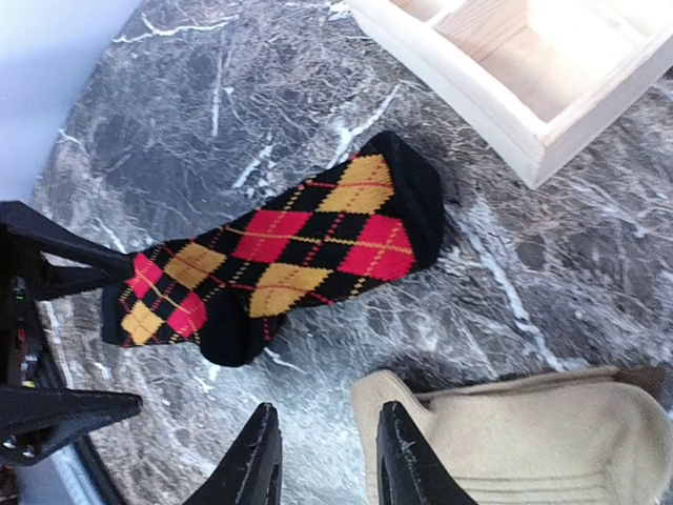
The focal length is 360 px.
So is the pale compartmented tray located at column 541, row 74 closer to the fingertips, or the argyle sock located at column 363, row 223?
The argyle sock.

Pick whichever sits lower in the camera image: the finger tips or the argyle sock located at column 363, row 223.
The finger tips.

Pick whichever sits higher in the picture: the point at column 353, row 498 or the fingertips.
The fingertips.

